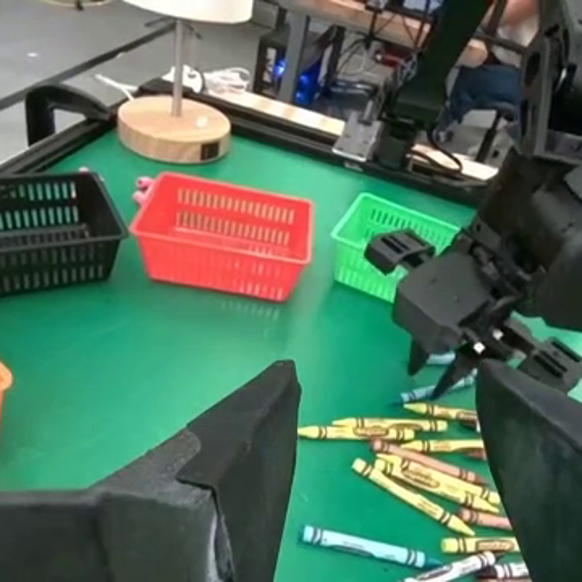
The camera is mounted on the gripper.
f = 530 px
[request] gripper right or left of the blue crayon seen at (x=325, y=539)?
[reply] Right.
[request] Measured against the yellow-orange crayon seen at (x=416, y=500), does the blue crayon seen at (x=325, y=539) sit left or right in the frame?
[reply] Left.
